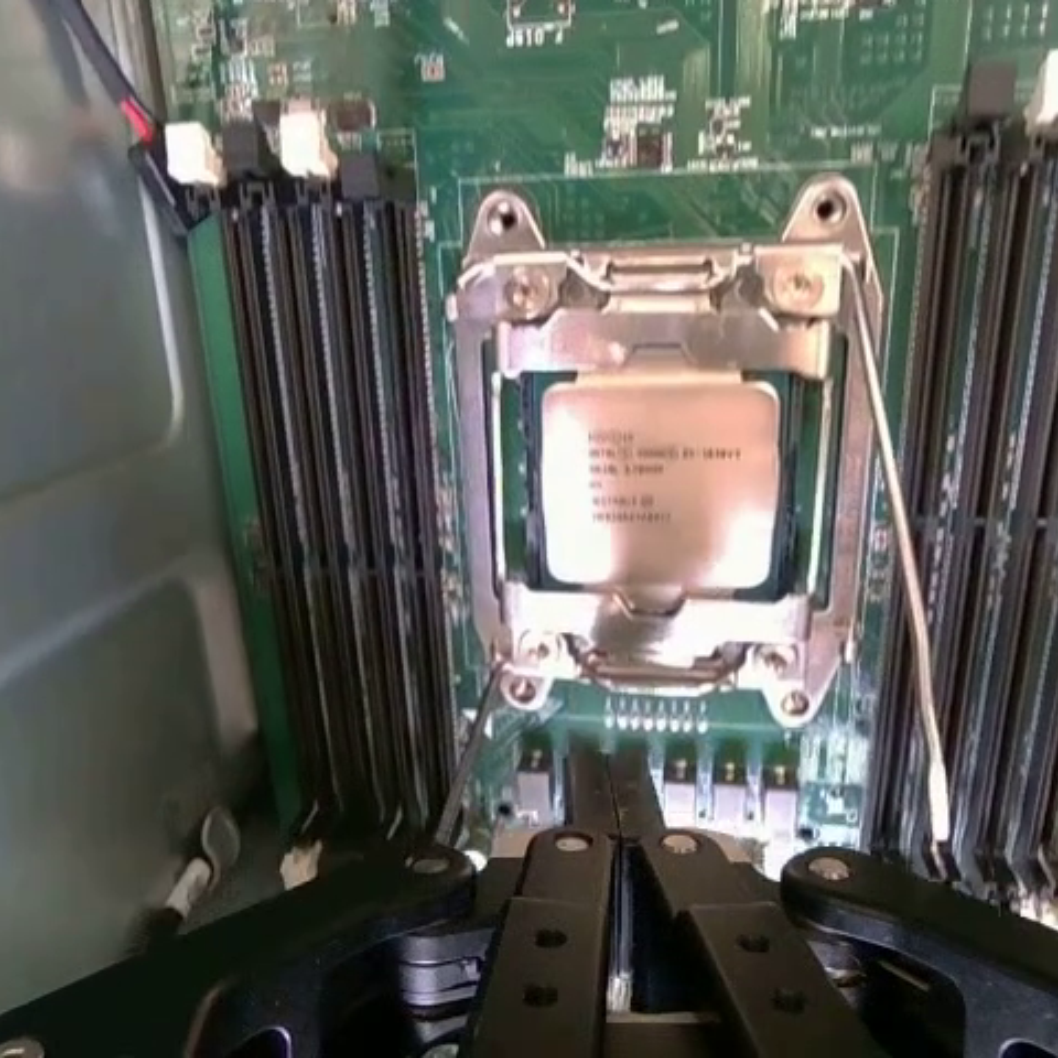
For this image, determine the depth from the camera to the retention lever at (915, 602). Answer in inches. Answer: about 6.2 in
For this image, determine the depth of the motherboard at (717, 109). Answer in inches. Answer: about 5.7 in
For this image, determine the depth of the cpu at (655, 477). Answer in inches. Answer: about 6.2 in
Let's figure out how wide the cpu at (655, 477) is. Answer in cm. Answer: about 4.3 cm
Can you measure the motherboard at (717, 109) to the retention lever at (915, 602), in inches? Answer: about 3.7 in
